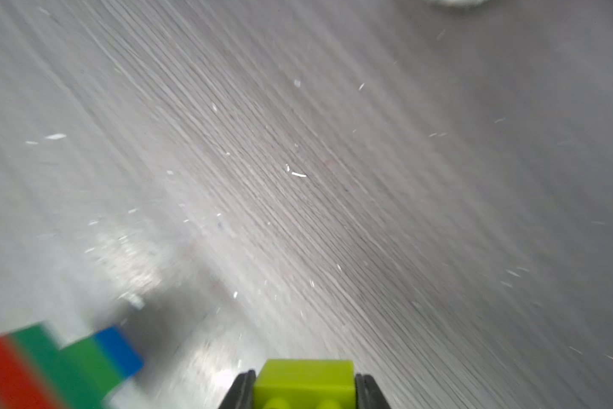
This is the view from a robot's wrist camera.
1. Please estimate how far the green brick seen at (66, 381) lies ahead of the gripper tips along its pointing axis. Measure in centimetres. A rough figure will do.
3 centimetres.
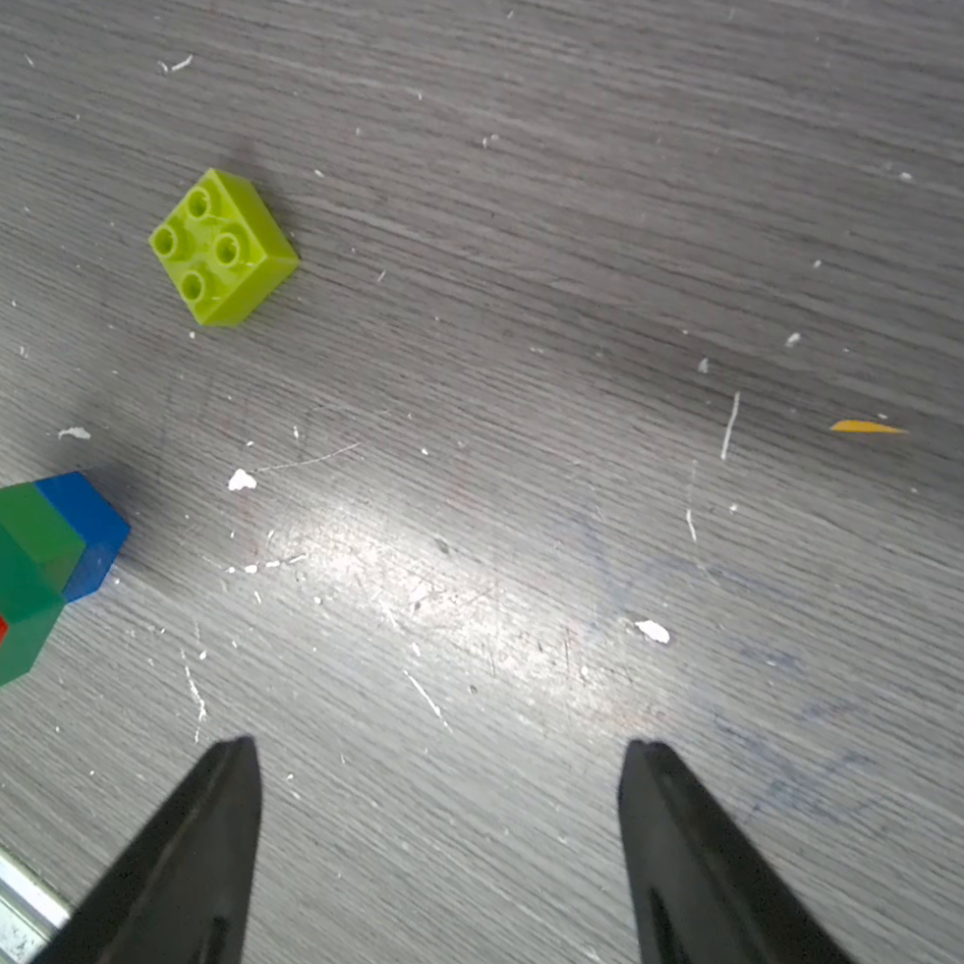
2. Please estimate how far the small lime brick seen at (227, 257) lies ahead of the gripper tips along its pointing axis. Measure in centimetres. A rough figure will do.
13 centimetres.
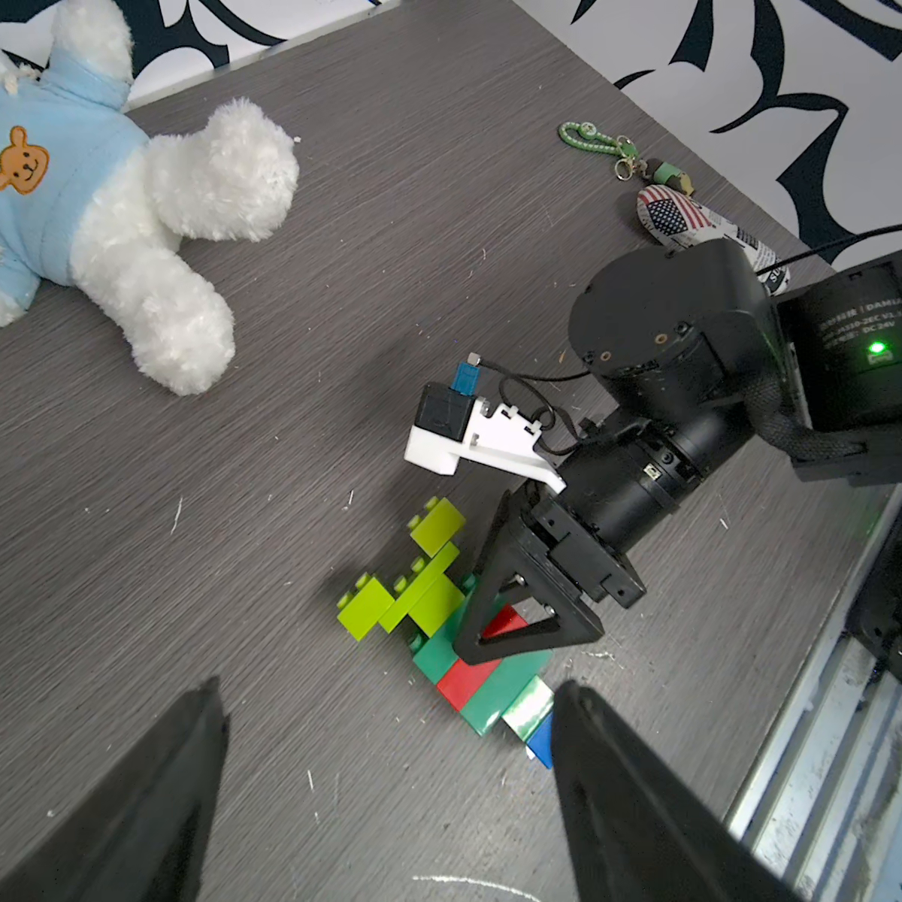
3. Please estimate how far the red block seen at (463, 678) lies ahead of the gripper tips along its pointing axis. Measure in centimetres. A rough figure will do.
15 centimetres.
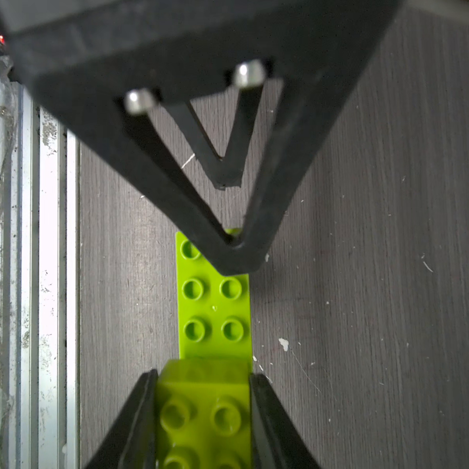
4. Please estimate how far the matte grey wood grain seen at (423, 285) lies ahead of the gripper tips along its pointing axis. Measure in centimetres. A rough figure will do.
11 centimetres.
